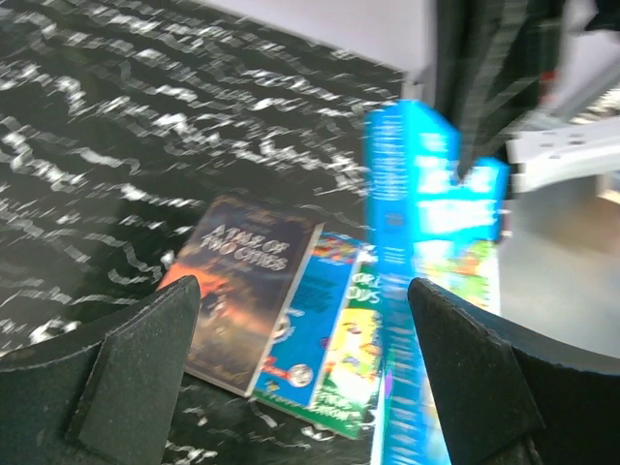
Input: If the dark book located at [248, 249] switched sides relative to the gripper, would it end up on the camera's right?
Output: Yes.
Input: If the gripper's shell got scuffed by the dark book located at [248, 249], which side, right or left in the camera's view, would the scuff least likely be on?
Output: Right.
